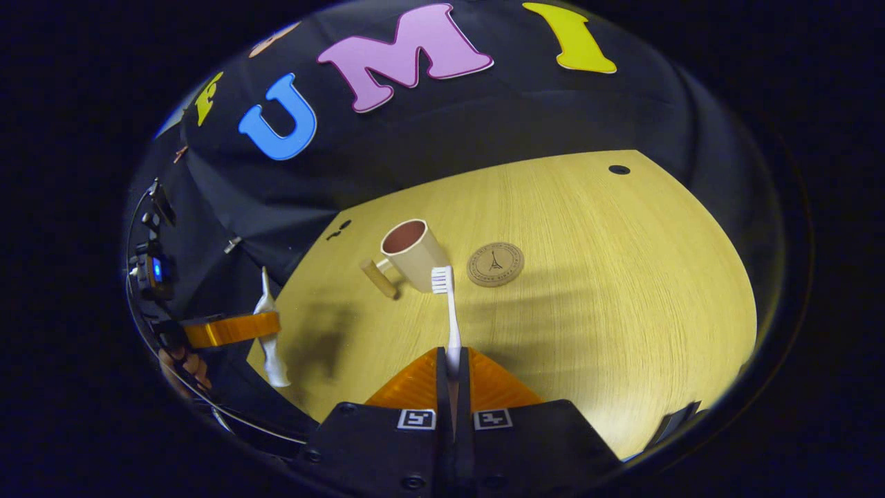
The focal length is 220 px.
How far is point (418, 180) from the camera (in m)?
0.646
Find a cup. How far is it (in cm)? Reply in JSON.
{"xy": [413, 253], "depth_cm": 27.7}
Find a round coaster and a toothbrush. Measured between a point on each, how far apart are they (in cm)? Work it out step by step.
Round coaster: at (496, 261), depth ≈ 32.4 cm
Toothbrush: at (440, 274), depth ≈ 18.0 cm
Difference in the image plane ≈ 8.0 cm
Depth difference = 32.4 − 18.0 = 14.4 cm
Distance = √(difference in the image plane² + depth difference²) = √(8.0² + 14.4²) = 16.5 cm
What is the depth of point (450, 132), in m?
0.486
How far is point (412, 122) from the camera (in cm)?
45.8
